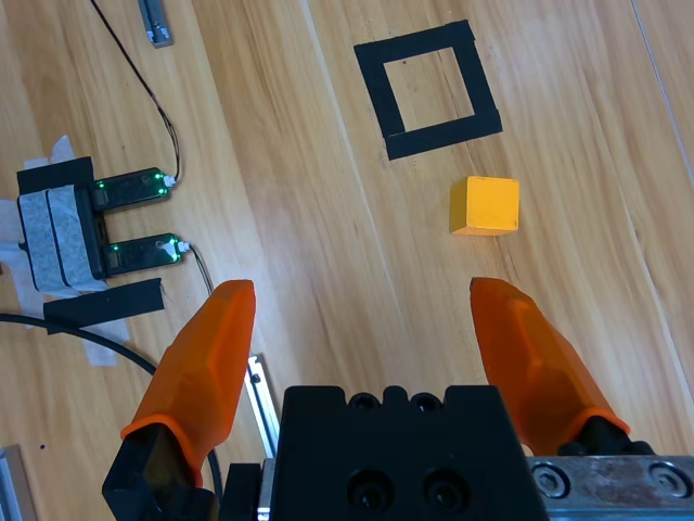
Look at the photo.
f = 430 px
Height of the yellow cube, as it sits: 39 mm
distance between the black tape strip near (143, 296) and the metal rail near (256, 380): 108 mm
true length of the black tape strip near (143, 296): 87 mm
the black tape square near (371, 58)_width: 101 mm
